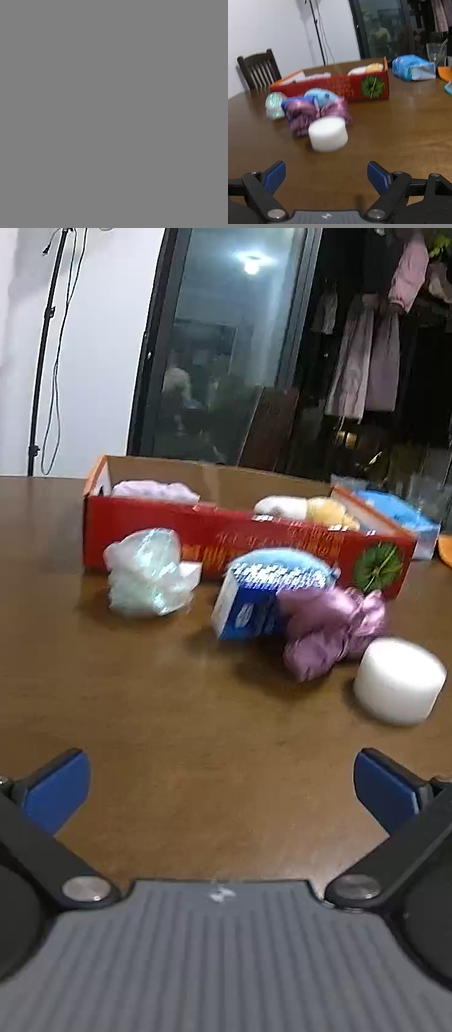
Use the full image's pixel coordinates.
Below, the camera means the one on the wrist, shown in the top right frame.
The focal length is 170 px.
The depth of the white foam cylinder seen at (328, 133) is 246 mm.
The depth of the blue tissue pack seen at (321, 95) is 351 mm.
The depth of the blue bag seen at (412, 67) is 480 mm.
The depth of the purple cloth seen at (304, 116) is 299 mm.
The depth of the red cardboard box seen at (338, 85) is 410 mm.
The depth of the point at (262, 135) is 347 mm.
